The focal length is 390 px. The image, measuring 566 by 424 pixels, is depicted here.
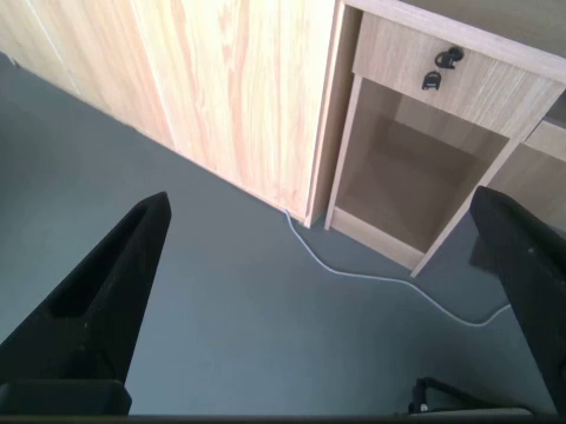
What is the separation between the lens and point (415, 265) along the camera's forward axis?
1.083 meters

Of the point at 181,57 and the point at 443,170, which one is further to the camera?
the point at 443,170

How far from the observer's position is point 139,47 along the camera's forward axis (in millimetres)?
926

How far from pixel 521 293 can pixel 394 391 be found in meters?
0.992

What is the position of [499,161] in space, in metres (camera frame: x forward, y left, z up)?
(0.677, -0.378, 0.087)

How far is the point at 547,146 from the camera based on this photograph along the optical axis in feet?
1.954

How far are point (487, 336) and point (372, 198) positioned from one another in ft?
1.579

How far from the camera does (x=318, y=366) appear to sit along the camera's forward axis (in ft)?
3.254

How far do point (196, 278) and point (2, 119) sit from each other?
994 mm

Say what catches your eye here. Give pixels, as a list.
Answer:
- white cable (406, 283)

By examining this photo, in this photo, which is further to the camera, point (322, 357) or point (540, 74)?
point (322, 357)

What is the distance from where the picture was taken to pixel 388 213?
107.3 cm

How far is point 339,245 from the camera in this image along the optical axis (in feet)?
3.847

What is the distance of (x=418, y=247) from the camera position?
1019mm

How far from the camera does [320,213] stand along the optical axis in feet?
3.854

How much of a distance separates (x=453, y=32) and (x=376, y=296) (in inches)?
29.16

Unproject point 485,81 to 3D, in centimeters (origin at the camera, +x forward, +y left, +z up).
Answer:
(57.2, -29.8, 19.1)

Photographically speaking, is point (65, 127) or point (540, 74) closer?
point (540, 74)
